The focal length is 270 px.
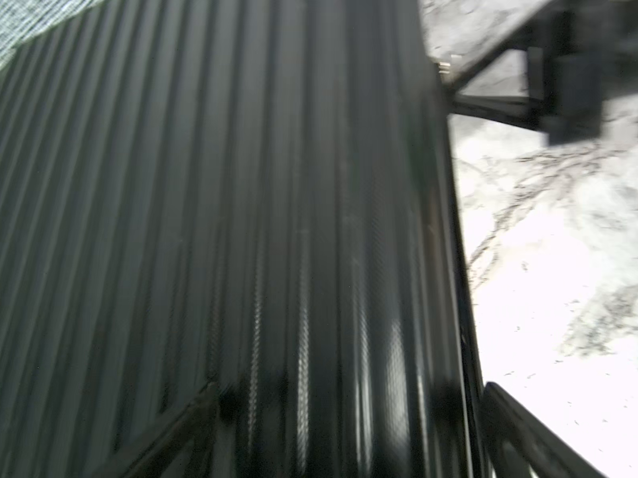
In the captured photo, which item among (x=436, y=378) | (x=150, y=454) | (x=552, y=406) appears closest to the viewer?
(x=150, y=454)

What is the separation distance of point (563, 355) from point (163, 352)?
29.1 centimetres

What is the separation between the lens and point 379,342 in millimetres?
93

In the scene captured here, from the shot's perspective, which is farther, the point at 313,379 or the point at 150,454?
the point at 313,379

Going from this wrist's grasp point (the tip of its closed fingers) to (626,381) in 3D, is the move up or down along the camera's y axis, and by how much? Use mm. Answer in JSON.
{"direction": "down", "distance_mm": 55}

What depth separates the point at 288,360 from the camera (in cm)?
10.3

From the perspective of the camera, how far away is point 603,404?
19.4 cm

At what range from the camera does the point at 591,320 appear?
20.7 centimetres

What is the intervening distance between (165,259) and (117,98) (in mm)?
118

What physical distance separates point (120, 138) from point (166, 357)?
12.8 cm

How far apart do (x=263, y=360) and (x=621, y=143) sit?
341mm

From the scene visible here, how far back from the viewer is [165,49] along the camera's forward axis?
181 millimetres

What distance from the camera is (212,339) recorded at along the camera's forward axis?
11.8 cm

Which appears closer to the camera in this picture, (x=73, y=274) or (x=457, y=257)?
(x=457, y=257)

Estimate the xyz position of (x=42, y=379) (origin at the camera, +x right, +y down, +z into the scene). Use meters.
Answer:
(-0.141, 0.068, 0.148)

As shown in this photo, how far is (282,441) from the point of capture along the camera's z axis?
0.096 m

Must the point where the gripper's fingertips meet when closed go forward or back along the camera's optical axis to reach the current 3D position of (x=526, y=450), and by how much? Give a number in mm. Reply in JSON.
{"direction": "back", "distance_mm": 34}

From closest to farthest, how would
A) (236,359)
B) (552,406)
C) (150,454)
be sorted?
(150,454) < (236,359) < (552,406)

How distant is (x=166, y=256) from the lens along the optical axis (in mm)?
139

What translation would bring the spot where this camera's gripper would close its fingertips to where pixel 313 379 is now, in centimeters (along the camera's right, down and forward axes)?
(-0.9, -0.3, 0.3)

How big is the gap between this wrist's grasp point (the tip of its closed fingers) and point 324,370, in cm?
0.9

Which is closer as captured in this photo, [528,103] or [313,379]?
[313,379]

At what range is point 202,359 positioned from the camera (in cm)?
11.8

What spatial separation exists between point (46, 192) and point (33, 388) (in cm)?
10.8

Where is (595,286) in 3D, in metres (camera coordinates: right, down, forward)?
(0.236, 0.038, 0.210)

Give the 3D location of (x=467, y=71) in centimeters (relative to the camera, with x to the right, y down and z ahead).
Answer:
(10.4, -10.9, 18.0)

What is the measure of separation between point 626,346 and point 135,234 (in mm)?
357
